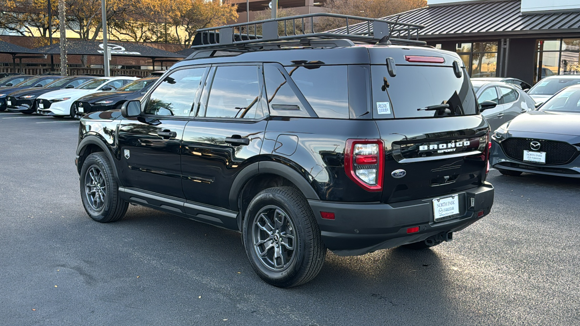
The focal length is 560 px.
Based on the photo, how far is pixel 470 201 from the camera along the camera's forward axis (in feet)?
14.6

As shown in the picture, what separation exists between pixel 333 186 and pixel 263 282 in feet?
3.71

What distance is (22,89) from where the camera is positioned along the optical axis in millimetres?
22372

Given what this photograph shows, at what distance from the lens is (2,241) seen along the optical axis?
5.50 metres

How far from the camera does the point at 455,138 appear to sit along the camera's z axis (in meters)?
4.34

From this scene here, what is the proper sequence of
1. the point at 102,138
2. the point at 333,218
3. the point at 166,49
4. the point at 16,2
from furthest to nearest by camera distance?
the point at 166,49, the point at 16,2, the point at 102,138, the point at 333,218

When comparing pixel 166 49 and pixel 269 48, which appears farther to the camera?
pixel 166 49

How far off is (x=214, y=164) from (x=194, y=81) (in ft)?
3.16

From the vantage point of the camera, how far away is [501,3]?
26708 mm

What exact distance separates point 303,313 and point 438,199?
1325 mm

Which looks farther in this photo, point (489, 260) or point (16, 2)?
point (16, 2)

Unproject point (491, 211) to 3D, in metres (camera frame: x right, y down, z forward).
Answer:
(2.51, 0.61, 6.93)

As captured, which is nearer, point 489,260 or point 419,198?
point 419,198

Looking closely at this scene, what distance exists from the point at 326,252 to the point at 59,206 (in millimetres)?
4233

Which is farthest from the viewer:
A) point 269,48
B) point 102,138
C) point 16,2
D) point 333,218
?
point 16,2

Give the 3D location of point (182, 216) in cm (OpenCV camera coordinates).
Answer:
(-103, 51, 532)

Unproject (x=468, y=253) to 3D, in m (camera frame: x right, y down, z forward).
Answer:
(1.69, 0.86, 5.27)

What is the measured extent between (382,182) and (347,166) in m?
0.27

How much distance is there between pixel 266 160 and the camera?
435 centimetres

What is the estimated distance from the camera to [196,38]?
5682 millimetres

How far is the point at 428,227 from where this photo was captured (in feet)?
13.6

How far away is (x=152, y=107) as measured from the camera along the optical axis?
572 centimetres

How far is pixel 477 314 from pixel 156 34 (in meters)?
49.4
